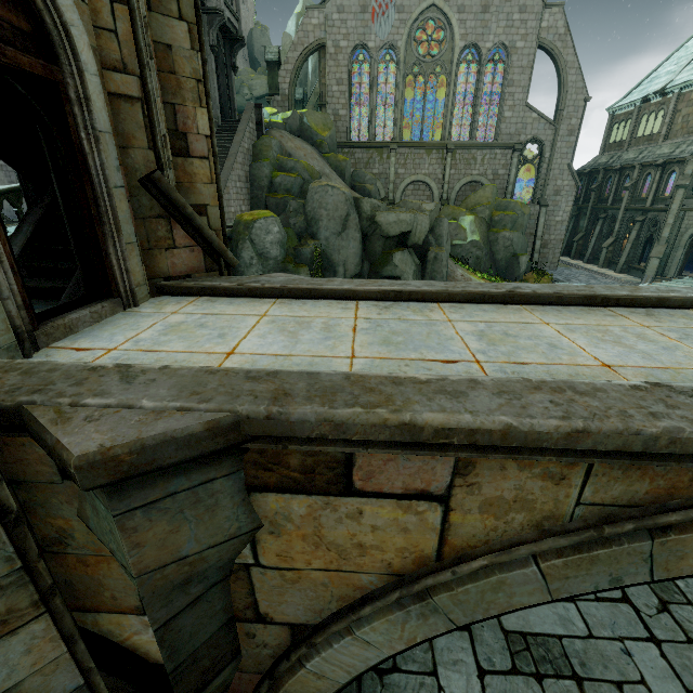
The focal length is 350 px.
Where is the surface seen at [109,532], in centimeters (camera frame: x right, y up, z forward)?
(-171, -135, 251)

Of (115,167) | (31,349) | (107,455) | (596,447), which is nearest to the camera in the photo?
(107,455)

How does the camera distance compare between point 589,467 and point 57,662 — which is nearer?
point 589,467

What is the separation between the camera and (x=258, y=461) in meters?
2.62

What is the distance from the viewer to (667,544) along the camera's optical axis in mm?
2553

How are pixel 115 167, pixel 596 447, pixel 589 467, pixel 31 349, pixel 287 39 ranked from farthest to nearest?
pixel 287 39 > pixel 115 167 > pixel 31 349 > pixel 589 467 > pixel 596 447

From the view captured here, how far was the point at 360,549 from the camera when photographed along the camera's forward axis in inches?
116

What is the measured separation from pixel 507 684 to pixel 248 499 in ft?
17.0

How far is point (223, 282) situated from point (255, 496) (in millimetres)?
3957

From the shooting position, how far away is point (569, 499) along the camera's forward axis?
2613 millimetres

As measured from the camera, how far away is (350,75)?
2892cm

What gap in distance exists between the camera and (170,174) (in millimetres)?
5445

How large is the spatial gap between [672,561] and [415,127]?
77318 millimetres

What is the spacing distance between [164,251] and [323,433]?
4767mm

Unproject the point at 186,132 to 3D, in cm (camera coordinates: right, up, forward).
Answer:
(-319, 427, 691)

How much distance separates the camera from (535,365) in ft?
11.6

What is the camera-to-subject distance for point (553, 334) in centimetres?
436

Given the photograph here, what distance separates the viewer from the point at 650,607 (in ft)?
19.3

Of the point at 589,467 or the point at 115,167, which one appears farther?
the point at 115,167

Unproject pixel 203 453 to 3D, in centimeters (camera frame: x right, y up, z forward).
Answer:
(-94, -70, 226)

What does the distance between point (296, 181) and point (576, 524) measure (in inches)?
956

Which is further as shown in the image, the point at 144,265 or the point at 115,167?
the point at 144,265

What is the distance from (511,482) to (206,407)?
2268 millimetres
